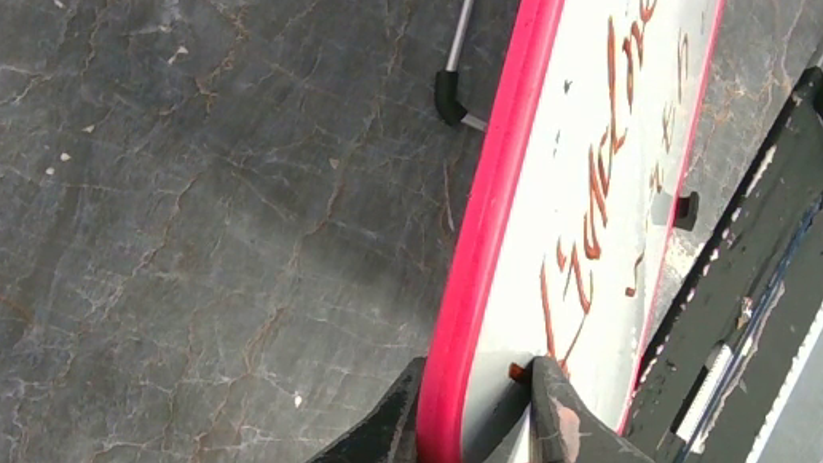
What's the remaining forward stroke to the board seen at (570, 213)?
21 millimeters
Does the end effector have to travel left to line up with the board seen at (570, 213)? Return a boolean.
False
